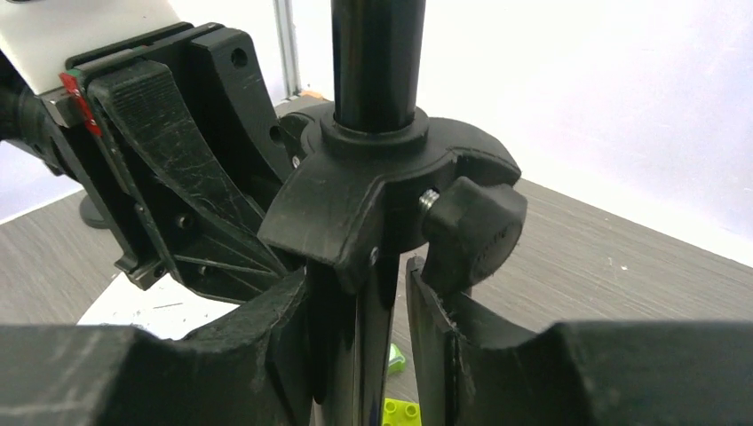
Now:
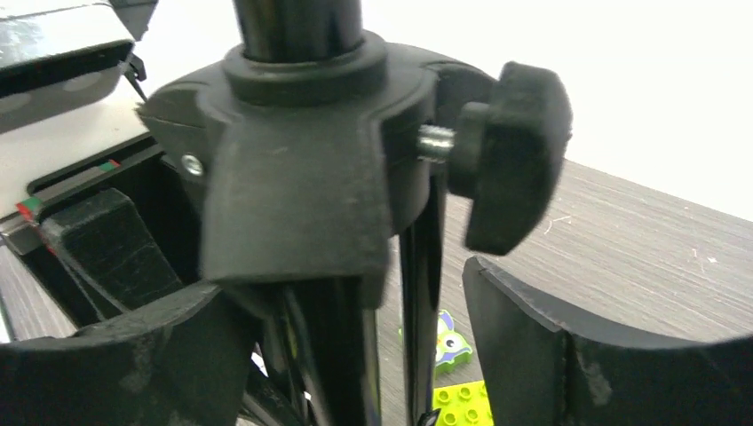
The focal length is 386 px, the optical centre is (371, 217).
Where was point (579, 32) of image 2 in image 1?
[514, 54]
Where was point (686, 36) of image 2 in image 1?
[603, 65]
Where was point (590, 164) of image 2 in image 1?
[525, 176]
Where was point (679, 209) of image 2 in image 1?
[600, 220]
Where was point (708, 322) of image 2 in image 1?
hidden
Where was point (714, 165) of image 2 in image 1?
[629, 180]
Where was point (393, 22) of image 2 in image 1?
hidden
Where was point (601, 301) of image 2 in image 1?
[527, 308]
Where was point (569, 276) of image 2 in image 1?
[500, 285]
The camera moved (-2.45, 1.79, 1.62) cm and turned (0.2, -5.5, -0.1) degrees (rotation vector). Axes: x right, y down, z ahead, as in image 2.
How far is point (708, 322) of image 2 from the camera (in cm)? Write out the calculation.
In image 1: hidden, so can't triangulate
Depth by eye ≈ 37.9 cm
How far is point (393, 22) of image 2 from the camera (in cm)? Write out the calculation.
In image 1: hidden, so can't triangulate
Depth by eye ≈ 75.9 cm
